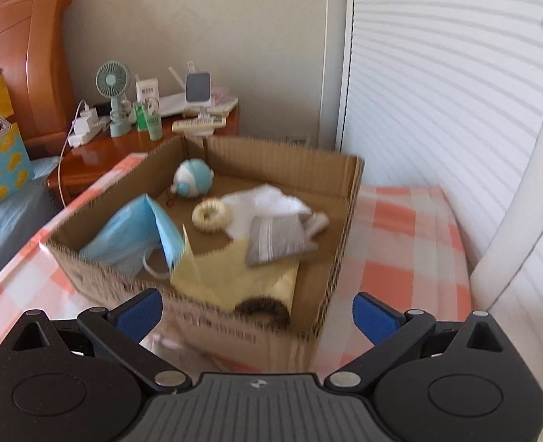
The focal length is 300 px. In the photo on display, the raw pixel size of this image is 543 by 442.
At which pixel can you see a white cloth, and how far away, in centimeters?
(265, 202), 34.6 centimeters

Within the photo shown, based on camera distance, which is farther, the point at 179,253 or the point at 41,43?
the point at 41,43

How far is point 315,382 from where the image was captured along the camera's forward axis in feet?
0.199

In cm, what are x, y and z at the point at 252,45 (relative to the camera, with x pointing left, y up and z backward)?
(5.2, 52.4, -77.9)

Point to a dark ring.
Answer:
[265, 309]

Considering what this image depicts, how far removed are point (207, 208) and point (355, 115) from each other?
0.615m

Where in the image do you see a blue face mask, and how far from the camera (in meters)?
(129, 238), 0.262 meters

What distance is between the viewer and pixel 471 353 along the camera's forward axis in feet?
0.207

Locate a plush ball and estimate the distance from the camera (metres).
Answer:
[193, 177], 0.336 metres

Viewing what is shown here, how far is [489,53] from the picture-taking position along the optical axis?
245mm

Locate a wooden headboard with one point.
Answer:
(9,50)

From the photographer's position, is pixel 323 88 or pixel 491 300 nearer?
pixel 491 300

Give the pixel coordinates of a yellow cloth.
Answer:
[237,277]

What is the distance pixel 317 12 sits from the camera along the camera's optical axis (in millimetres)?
716

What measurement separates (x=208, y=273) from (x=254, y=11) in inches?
31.36

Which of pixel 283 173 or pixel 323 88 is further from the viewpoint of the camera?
pixel 323 88

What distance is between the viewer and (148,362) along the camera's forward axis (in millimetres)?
65

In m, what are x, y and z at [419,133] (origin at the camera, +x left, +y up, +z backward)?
(-0.260, 0.153, -0.458)

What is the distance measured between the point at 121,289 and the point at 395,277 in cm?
25.1

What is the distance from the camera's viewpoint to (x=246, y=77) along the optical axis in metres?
0.846

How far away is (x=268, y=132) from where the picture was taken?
980 millimetres

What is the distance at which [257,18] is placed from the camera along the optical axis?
725mm

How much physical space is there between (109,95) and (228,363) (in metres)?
0.743
